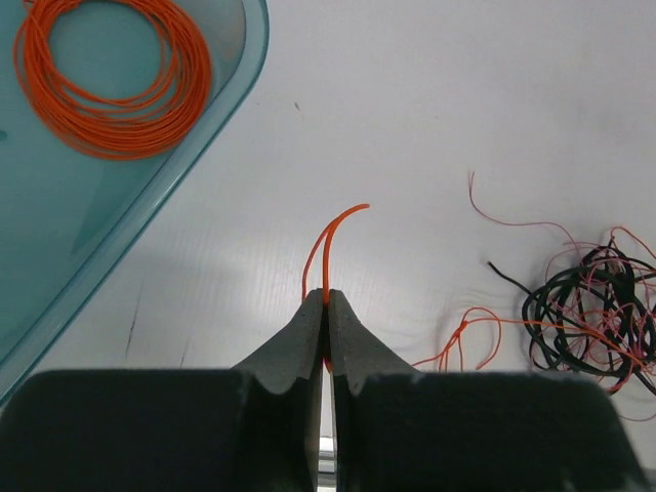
Q1. Estimate the true distance between the point at (246, 240) and the point at (302, 462). Give it in centimetres.
A1. 27.0 cm

Q2. how far the point at (83, 285) from the point at (144, 294)
Give it in centimetres.
A2. 6.6 cm

Q3. Looking at this photo, what's the depth of the point at (332, 448)? Give it in centimetres.
A3. 34.1 cm

Q4. Identify the one closer to the camera: the point at (144, 294) or the point at (302, 462).
A4. the point at (302, 462)

Q5. Distance, the point at (239, 263) to the point at (332, 448)? Give it in centimetres.
A5. 17.6 cm

Q6. Checking: how far is the point at (239, 263) from my camera right now? Give it in centimetres.
A6. 32.5 cm

Q7. how far away is the point at (246, 240) from the camera in this shot
Give it in centimetres.
A7. 32.7 cm

Q8. Estimate the distance from the camera to the point at (238, 64). Give it in centimetres.
A8. 25.7 cm

